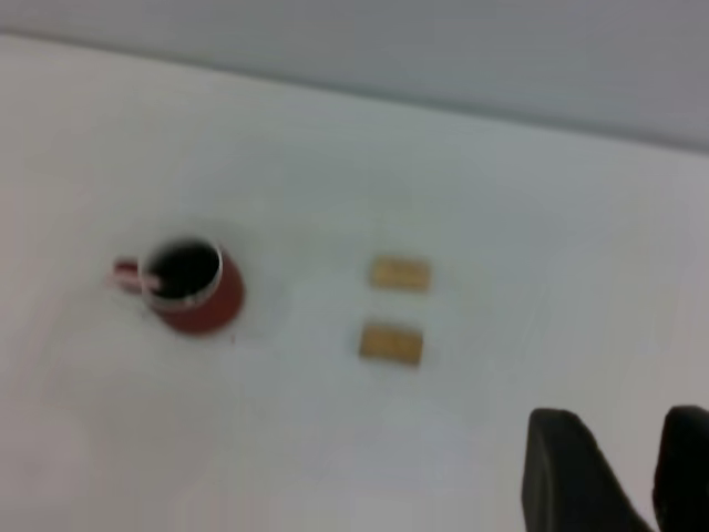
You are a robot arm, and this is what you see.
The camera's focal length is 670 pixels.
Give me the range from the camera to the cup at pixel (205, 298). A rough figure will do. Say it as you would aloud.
Six hundred thirty-eight millimetres.

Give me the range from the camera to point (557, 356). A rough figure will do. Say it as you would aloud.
Six hundred ninety-seven millimetres.

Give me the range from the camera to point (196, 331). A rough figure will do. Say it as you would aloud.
Six hundred eighty-nine millimetres.

